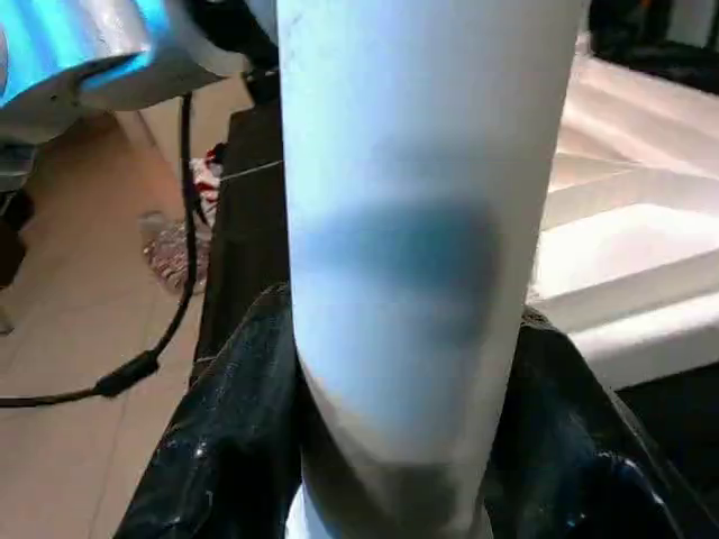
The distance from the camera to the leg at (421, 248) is 5.8 cm.
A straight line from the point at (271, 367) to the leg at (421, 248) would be 3.2 cm long.
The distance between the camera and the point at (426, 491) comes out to 8.0 cm.
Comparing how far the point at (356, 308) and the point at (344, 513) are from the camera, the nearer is the point at (356, 308).
